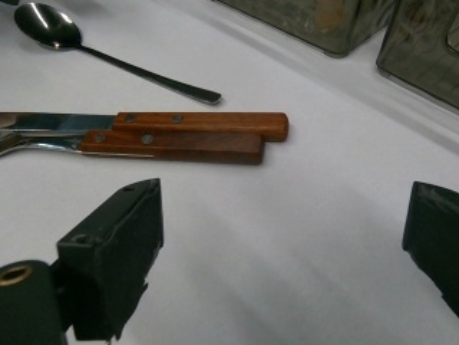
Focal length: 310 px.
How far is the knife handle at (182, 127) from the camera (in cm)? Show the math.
True size ≈ 9.5 cm
Edges: (114, 127), (287, 127)
Size in pixels = 287 − 114 = 173 px
Distance from the camera = focal length × true size / size in pixels = 310 × 9.5 / 173 = 17.0 cm
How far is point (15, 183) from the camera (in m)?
0.16
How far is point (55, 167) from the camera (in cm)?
16.6
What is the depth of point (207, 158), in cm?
16.2
